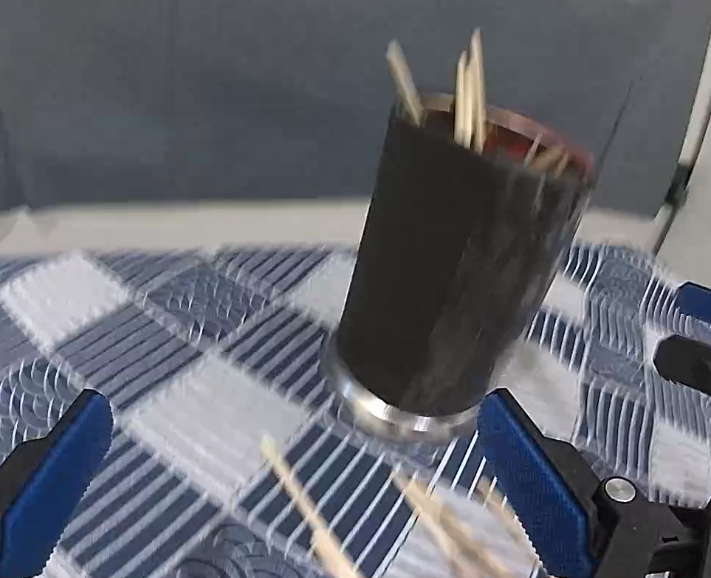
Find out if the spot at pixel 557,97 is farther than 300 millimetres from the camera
yes
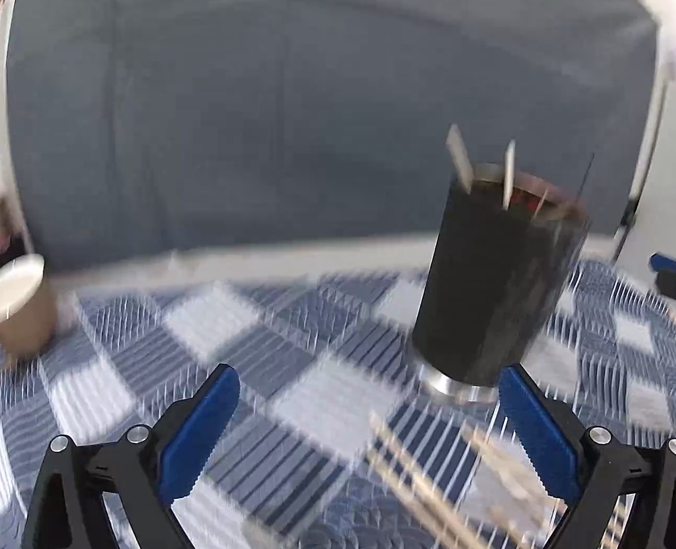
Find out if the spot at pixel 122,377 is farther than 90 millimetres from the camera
yes
